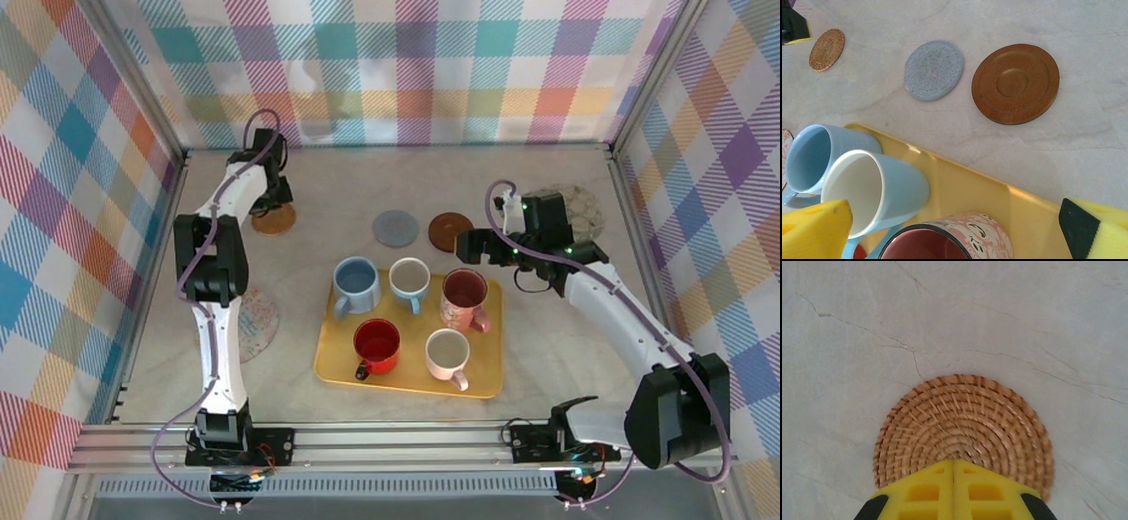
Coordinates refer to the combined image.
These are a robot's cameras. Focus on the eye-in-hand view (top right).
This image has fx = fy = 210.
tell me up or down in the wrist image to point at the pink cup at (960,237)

down

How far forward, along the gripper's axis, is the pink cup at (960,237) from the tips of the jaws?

roughly 2.9 cm

